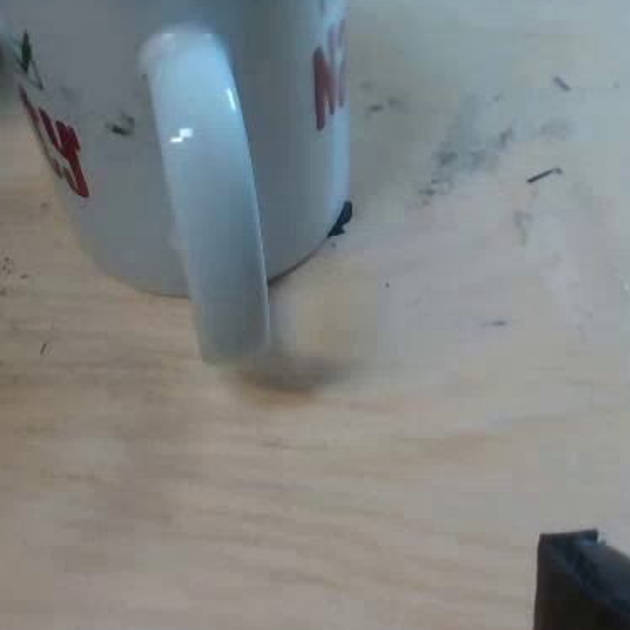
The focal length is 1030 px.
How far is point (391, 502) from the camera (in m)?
0.23
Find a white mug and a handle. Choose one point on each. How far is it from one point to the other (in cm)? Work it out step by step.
White mug: at (186, 106), depth: about 19.3 cm
Handle: at (182, 63), depth: about 19.9 cm
Offset across the image: about 1.0 cm
Depth offset = 19.9 - 19.3 = 0.6 cm
Total distance = sqrt(offset across the image^2 + depth offset^2) = sqrt(1.0^2 + 0.6^2) = 1.2 cm
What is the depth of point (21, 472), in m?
0.25
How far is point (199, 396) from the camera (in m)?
0.26
